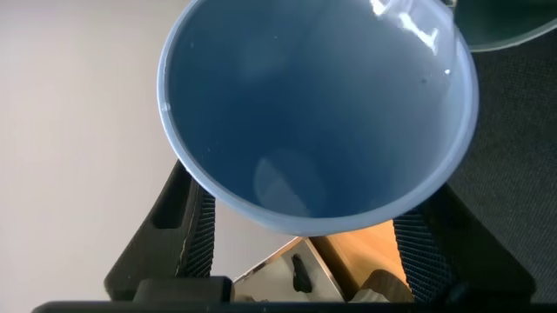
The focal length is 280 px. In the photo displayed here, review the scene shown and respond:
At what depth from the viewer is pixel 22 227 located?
0.982 feet

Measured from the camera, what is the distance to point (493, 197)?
22.1 cm

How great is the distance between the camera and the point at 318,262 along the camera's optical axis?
2054 mm

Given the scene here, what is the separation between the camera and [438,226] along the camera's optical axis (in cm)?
8.0

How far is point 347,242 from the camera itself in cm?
188.9

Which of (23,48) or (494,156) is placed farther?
(23,48)

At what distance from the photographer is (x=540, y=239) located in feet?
0.668

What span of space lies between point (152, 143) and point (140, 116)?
0.119 feet

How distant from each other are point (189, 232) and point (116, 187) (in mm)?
285

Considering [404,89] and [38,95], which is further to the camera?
[38,95]

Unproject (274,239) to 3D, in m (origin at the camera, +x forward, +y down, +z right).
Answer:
(0.283, 0.085, 0.001)

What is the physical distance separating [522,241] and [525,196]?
0.133 ft

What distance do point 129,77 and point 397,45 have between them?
322 mm

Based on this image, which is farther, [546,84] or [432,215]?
[546,84]

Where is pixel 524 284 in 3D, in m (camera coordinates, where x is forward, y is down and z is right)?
(0.066, 0.030, 0.059)

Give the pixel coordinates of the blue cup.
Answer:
(318, 113)

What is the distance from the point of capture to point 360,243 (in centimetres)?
176.3

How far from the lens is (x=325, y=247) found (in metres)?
2.115
